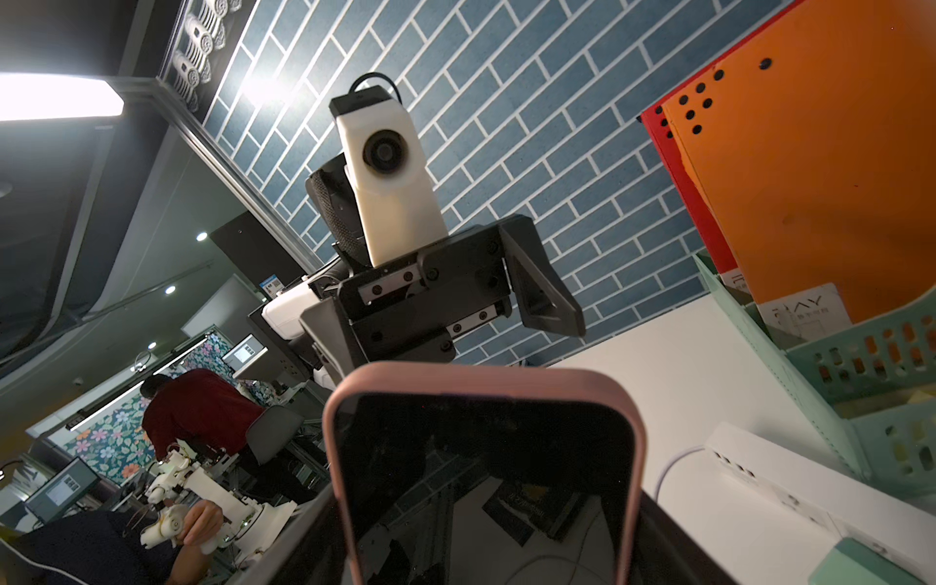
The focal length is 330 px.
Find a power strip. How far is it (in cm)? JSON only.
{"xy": [853, 510], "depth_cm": 22.8}
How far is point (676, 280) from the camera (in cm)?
60.7
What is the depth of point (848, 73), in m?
0.259
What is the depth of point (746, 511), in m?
0.305
